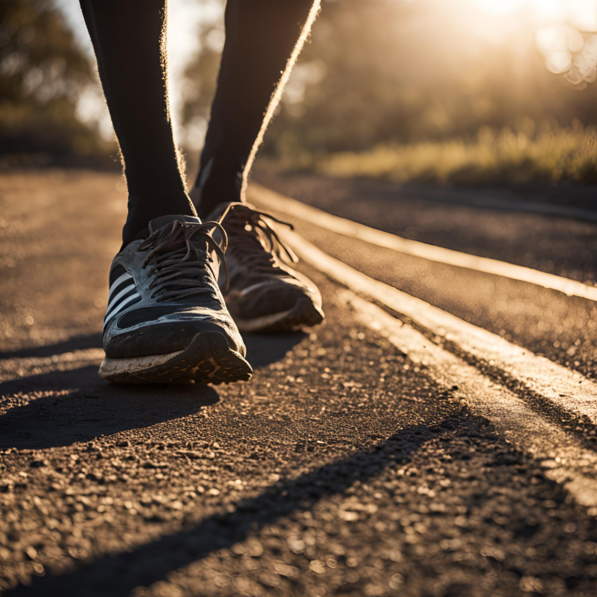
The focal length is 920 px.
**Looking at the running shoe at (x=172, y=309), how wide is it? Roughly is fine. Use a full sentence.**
A gripper closing on the running shoe at (x=172, y=309) needs an opening of about 4 inches.

